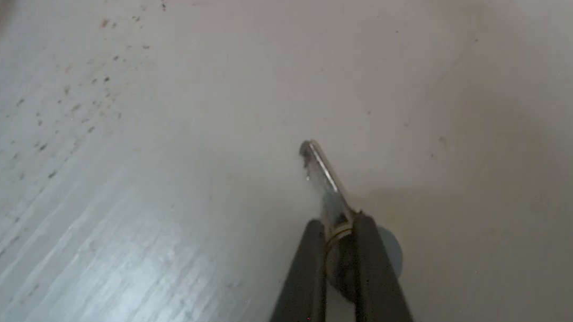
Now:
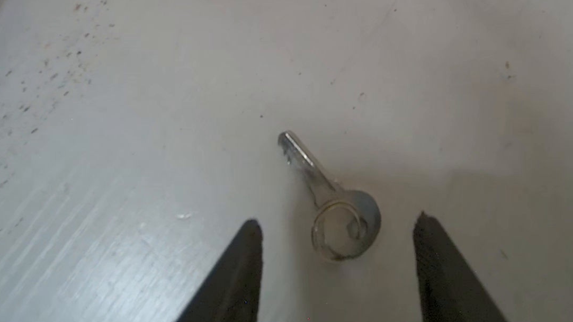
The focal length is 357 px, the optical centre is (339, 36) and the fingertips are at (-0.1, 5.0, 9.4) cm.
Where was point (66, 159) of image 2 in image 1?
[91, 210]
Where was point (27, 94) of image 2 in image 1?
[43, 128]
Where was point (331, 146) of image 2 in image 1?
[399, 203]
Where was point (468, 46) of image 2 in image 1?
[559, 85]
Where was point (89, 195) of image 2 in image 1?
[120, 255]
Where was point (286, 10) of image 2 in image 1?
[350, 36]
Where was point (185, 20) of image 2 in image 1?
[232, 43]
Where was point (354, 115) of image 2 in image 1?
[431, 165]
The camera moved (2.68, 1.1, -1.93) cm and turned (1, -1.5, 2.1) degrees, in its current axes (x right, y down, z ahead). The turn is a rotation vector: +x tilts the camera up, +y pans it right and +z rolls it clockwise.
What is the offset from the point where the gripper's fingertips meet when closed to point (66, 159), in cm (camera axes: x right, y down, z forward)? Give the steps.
Same point in image 1: (91, 210)
Lens distortion: small
Corrected for the turn = (91, 210) rotated by (-1, 1.5, -2.1) degrees = (109, 223)
Disparity in y = 223 - 159 = 64 px
Pixels from centre = 223 - 36 = 187 px
Depth = (focal length · move down - pixels from centre · move ahead) / disparity = (357 · 1.1 - 187 · (-1.93)) / 64 = (392.7 - (-360.91)) / 64 = 753.61 / 64 = 11.8 cm
Right of the camera ≈ -9.1 cm
Down from the camera ≈ 3.8 cm
Offset = (right, down, depth) - fingertips = (-9.1, 3.8, 11.8) - (-0.1, 5.0, 9.4) = (-9.0, -1.2, 2.4) cm
Is that point where the fingertips would close? no
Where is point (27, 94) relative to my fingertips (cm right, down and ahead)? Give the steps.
Same point in image 1: (43, 128)
Lens distortion: small
Corrected for the turn = (43, 128) rotated by (-1, 1.5, -2.1) degrees = (61, 143)
Disparity in y = 143 - 94 = 49 px
Pixels from centre = 143 - 36 = 107 px
Depth = (focal length · move down - pixels from centre · move ahead) / disparity = (357 · 1.1 - 107 · (-1.93)) / 49 = (392.7 - (-206.51)) / 49 = 599.21 / 49 = 12.2 cm
Right of the camera ≈ -10.8 cm
Down from the camera ≈ 1.9 cm
Offset = (right, down, depth) - fingertips = (-10.8, 1.9, 12.2) - (-0.1, 5.0, 9.4) = (-10.7, -3.1, 2.8) cm
Is that point where the fingertips would close? no
